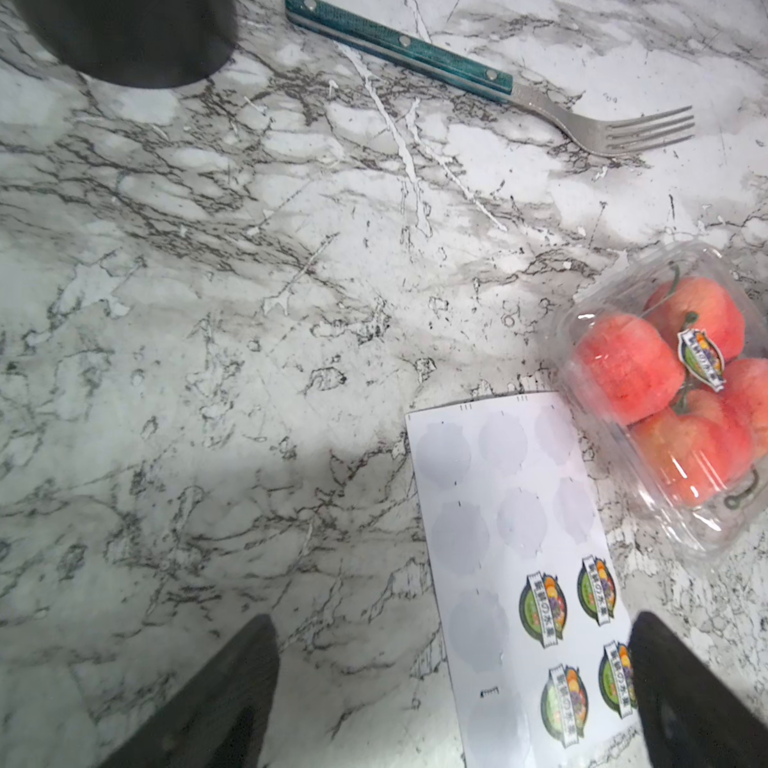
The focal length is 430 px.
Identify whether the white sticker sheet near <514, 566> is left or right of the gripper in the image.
right
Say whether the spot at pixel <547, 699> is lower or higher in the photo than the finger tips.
lower
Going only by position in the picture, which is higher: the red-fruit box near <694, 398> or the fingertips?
the red-fruit box near <694, 398>
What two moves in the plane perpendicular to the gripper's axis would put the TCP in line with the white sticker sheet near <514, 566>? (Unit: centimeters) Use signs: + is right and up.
[2.5, -3.7]
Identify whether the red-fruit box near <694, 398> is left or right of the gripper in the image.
right
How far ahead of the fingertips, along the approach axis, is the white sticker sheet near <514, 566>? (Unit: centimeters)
5.2
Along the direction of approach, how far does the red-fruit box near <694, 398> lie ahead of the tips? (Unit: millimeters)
75
